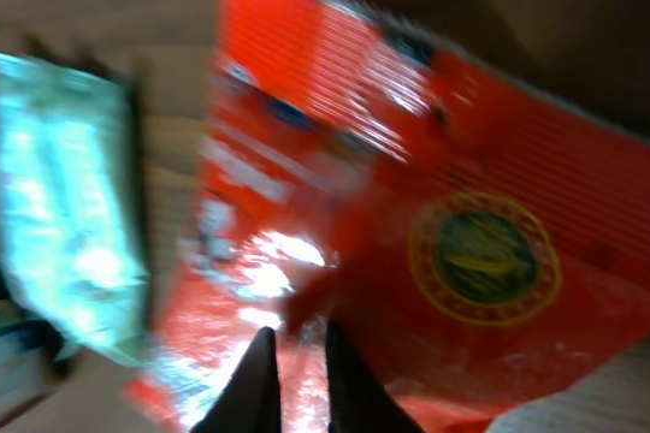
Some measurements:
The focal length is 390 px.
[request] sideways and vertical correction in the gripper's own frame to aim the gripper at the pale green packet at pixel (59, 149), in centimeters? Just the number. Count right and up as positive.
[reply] [-8.8, 3.3]
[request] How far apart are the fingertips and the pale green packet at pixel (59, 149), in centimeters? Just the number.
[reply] 11.7
